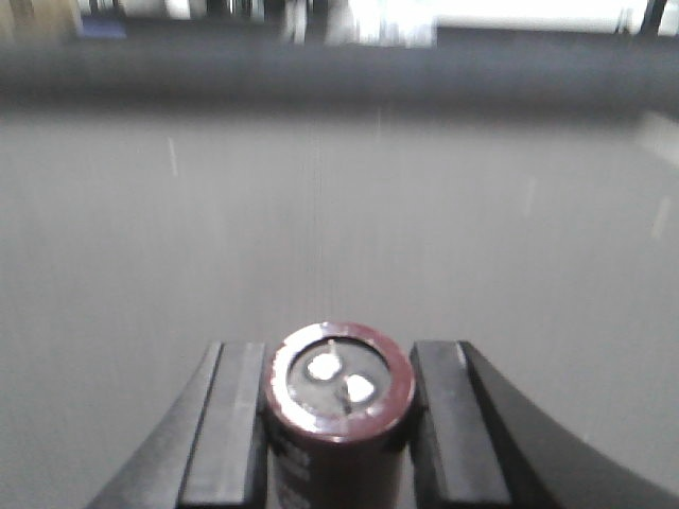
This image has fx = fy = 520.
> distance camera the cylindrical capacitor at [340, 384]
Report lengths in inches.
The camera's distance to the cylindrical capacitor at [340, 384] comes out to 3.8 inches.
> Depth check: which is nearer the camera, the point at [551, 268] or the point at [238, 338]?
Between the point at [238, 338] and the point at [551, 268], the nearer to the camera turns out to be the point at [238, 338].
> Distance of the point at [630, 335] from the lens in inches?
The distance between the lens and the point at [630, 335] is 11.6 inches.
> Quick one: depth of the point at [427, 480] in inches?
The z-distance from the camera to the point at [427, 480] is 3.2 inches.
